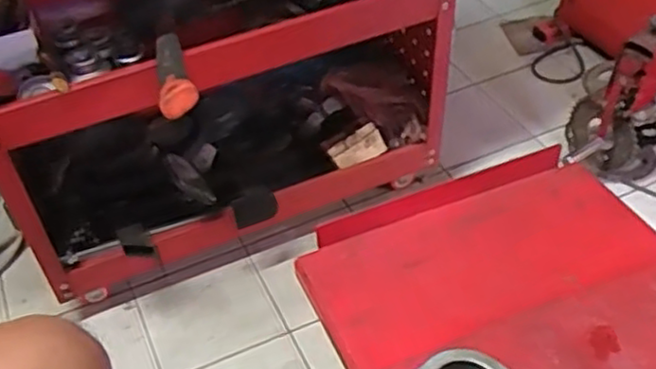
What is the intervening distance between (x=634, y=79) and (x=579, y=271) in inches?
20.98

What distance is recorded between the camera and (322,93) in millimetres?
1182

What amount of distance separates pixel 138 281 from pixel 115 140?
29.8cm

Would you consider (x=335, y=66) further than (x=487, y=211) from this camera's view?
Yes

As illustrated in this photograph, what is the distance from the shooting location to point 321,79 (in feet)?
3.95

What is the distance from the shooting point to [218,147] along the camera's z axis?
4.064ft

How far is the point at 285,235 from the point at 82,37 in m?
0.46

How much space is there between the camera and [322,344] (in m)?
1.02

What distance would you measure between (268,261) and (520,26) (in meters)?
0.86

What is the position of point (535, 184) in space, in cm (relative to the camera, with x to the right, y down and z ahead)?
(23.7, 0.0, 80.3)

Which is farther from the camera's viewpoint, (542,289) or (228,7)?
(228,7)

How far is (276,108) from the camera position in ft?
4.03

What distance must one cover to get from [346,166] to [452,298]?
486mm

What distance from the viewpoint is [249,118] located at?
1.24 meters

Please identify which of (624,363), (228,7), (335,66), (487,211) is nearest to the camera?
(624,363)

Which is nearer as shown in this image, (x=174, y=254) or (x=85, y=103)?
(x=85, y=103)

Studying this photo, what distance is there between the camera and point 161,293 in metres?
1.10

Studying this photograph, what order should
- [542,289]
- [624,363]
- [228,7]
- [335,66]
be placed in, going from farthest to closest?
[335,66]
[228,7]
[542,289]
[624,363]

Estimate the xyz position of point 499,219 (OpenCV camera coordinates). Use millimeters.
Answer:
(187, 38, 761)

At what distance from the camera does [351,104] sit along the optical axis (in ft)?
3.89

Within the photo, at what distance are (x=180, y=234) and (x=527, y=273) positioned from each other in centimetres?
55.7

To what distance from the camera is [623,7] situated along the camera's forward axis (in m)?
1.49

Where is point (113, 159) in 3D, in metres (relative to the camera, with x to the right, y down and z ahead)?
(-0.351, -0.041, 1.117)
